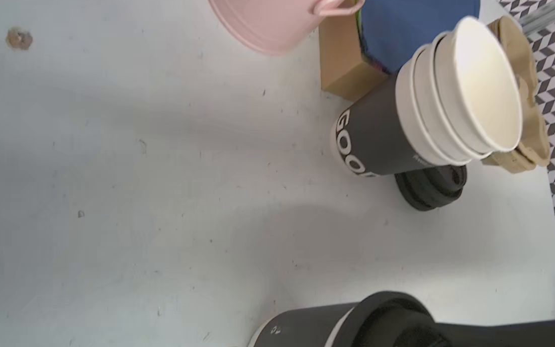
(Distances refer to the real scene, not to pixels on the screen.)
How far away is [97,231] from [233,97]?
12.5 cm

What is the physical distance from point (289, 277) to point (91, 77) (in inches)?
7.18

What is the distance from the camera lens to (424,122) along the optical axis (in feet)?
0.703

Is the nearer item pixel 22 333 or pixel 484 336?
pixel 484 336

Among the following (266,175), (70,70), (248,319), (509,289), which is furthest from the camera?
(509,289)

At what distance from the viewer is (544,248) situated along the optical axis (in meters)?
0.523

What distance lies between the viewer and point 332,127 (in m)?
0.319

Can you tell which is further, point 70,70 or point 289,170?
point 289,170

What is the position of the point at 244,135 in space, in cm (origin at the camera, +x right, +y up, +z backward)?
(-2.2, 2.7, -27.3)

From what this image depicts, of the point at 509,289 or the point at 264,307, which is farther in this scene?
the point at 509,289

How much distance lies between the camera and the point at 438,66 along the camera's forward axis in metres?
0.202

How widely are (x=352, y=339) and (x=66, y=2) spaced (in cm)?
24.4

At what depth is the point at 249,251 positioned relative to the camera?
255 mm

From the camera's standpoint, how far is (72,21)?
0.753 feet

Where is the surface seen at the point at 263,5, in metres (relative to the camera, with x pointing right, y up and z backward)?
(-0.007, 0.112, -0.245)

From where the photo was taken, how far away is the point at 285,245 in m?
0.271

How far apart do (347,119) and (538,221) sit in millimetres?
487

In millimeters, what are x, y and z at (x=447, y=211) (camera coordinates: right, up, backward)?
(217, -46, -398)

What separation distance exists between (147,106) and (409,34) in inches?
9.88

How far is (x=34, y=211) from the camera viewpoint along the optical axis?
0.662 feet

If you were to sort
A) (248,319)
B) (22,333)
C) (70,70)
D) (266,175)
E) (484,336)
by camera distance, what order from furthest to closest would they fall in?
(266,175) > (248,319) > (70,70) > (22,333) > (484,336)

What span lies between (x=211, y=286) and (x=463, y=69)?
21.0cm

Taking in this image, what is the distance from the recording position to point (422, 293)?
34.2cm
